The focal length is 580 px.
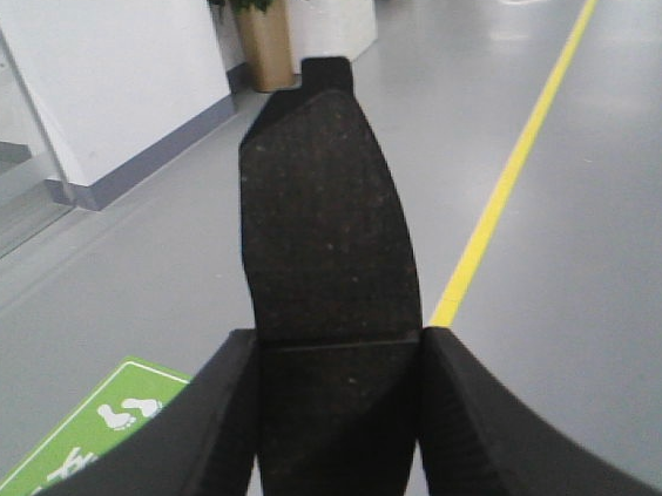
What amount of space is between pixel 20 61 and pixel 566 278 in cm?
193.0

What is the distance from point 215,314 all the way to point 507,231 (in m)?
0.95

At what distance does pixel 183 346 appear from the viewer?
161.4cm

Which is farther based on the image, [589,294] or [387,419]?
[589,294]

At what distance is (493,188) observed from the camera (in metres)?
2.08

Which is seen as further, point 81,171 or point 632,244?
point 81,171

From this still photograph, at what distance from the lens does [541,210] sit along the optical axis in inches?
75.80

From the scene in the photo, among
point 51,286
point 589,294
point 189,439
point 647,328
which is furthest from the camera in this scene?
point 51,286

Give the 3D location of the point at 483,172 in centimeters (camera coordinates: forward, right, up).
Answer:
(217.3, 57.5, 28.5)

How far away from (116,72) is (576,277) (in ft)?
6.19

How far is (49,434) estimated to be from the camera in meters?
1.43

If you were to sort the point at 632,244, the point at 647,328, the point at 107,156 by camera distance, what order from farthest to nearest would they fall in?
the point at 107,156, the point at 632,244, the point at 647,328

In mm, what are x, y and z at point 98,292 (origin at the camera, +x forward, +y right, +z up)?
(1888, -749, -143)

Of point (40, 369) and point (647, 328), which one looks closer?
point (647, 328)

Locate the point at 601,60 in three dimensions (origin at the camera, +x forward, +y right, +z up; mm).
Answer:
(2972, 1405, 978)

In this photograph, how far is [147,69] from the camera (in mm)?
2479

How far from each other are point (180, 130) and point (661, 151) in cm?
202.7

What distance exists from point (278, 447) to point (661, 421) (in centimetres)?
137.0

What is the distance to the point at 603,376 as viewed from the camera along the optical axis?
4.442 ft

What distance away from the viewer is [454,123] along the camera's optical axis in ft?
8.44

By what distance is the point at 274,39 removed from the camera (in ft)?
10.23

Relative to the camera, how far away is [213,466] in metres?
0.08

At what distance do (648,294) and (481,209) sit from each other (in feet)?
1.97
